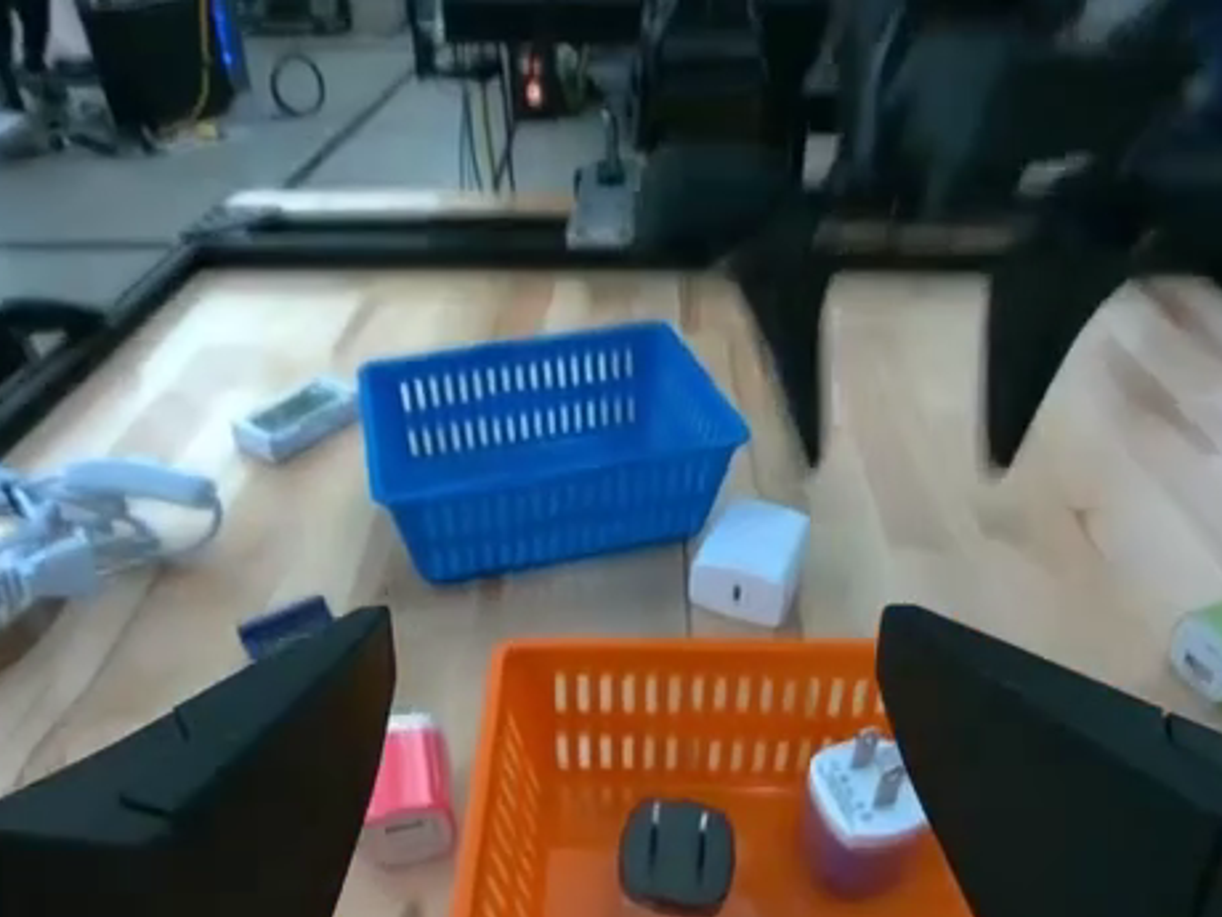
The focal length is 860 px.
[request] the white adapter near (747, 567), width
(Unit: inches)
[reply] Probably around 1.5 in.
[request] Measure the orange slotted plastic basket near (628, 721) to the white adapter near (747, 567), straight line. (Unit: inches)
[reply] Close to 3.7 in.
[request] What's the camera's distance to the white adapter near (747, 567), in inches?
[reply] Somewhere near 13.0 in.
